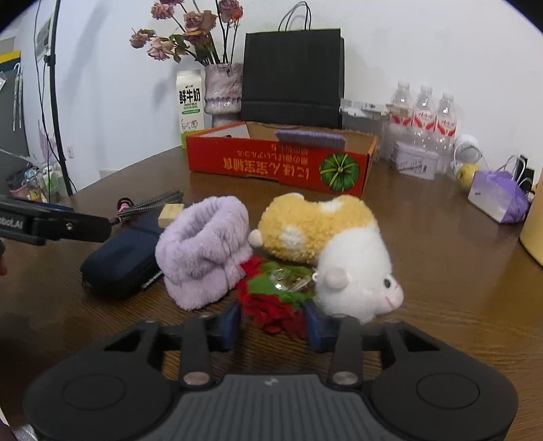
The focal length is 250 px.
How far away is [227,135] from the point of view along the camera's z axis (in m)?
0.534

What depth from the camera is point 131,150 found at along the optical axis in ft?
3.162

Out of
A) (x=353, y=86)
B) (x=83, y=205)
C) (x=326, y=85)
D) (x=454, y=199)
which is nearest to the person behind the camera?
(x=83, y=205)

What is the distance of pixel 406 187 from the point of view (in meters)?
0.424

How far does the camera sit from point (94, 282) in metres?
0.177

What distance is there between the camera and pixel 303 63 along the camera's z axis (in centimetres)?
47.7

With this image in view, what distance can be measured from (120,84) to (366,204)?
3.717 ft

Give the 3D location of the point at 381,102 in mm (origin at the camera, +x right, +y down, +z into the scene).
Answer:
(292, -379, 550)

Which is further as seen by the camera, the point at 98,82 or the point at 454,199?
the point at 98,82

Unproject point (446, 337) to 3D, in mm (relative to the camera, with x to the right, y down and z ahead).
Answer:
(136, 72, 153)

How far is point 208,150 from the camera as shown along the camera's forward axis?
0.419 m

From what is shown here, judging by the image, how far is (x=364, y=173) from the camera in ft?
1.087

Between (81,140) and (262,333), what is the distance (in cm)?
156.7

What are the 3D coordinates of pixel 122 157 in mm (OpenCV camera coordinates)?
(-719, -417, 1007)

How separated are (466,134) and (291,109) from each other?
0.473m

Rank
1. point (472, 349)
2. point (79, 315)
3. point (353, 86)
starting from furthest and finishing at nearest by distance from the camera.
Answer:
1. point (353, 86)
2. point (79, 315)
3. point (472, 349)

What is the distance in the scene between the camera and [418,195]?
392 millimetres

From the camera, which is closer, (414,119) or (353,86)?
(414,119)

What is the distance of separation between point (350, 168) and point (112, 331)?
34.2 centimetres

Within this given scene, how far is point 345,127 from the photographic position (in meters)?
0.544

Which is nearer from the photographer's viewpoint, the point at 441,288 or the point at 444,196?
the point at 441,288

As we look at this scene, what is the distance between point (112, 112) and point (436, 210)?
129.1cm

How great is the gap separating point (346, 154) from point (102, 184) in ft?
1.584
